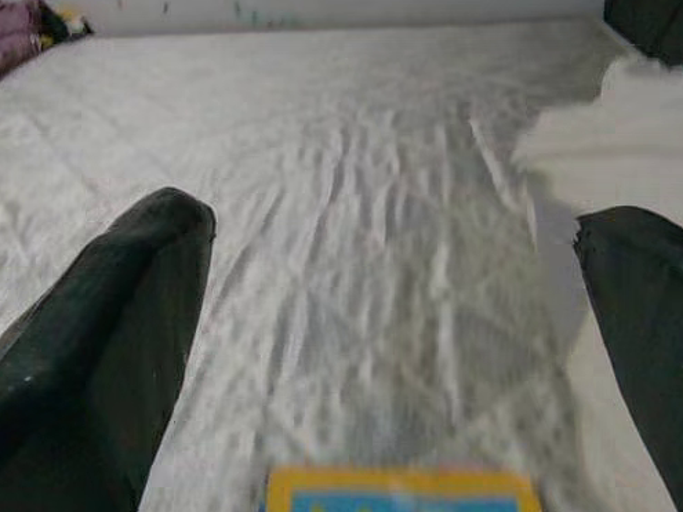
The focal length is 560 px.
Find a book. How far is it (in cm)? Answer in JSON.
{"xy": [398, 501], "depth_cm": 33.5}
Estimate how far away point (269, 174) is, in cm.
70.8
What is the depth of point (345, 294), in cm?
50.0
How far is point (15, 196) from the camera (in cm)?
70.5
